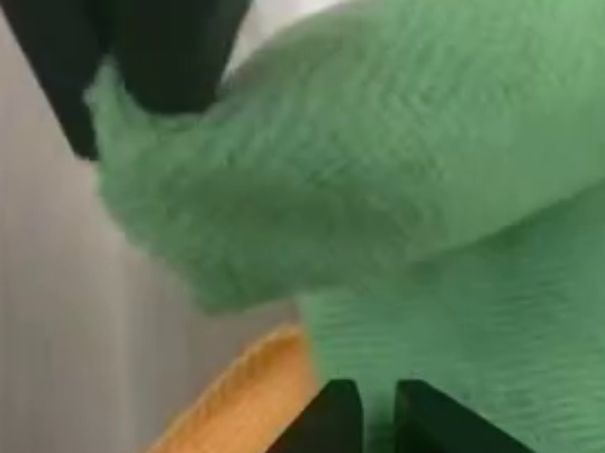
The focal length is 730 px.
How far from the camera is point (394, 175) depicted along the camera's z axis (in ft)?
0.275

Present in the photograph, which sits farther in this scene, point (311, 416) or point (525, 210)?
point (525, 210)

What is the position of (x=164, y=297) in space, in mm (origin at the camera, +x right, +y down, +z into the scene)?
(-27, 14, 143)

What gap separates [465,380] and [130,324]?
64mm

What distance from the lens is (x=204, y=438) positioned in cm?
12.5

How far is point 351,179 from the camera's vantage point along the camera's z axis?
0.081 m

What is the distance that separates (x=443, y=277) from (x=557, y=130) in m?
0.035

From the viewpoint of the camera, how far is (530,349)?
5.00 inches

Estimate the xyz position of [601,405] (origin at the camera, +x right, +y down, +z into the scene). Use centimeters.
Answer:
(5.2, 3.1, 12.5)

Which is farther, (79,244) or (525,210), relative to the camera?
(79,244)

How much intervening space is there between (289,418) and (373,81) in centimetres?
6.6

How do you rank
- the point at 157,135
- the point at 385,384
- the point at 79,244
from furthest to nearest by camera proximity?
1. the point at 79,244
2. the point at 385,384
3. the point at 157,135

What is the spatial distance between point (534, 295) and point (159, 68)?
88mm

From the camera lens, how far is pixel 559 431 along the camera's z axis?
0.400 ft

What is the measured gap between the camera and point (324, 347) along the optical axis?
0.400 feet

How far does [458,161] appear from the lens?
0.297ft

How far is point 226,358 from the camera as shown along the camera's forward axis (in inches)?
5.40

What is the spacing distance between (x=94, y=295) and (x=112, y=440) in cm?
2.9

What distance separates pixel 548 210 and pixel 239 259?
0.075 meters

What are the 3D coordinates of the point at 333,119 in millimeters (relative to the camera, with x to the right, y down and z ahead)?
(3, -11, 78)

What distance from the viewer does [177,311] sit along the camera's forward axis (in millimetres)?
142

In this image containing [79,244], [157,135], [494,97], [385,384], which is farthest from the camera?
[79,244]
